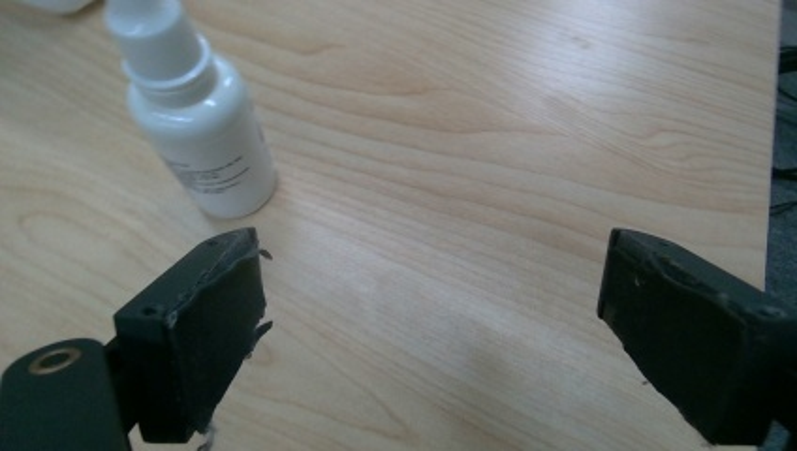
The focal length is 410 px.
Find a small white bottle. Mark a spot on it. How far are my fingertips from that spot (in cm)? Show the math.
Where the fingertips would meet: at (430, 249), depth ≈ 11.2 cm
Small white bottle: at (188, 104), depth ≈ 10.1 cm
Forward = object depth − fingertip depth = 10.1 − 11.2 = -1.1 cm
Right of the fingertips ≈ -6.1 cm
Down from the fingertips ≈ -3.7 cm
Straight-line distance = √(forward² + right² + down²) = √((-1.1)² + (-6.1)² + (-3.7)²) = 7.2 cm
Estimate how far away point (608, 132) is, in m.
0.176
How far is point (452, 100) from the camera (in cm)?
17.8
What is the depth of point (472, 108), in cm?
17.7
